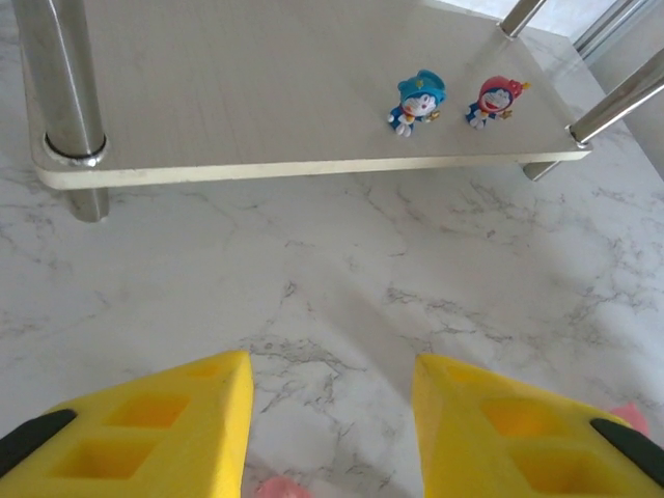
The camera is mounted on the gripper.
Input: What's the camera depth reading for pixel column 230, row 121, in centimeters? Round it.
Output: 26 centimeters
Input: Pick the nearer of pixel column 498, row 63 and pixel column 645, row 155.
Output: Pixel column 498, row 63
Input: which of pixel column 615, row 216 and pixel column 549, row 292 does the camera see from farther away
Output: Pixel column 615, row 216
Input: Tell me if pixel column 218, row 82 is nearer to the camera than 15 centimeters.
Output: No
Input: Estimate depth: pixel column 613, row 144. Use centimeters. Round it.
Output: 61 centimeters
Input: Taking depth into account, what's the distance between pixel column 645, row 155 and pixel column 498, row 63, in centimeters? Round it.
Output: 38 centimeters
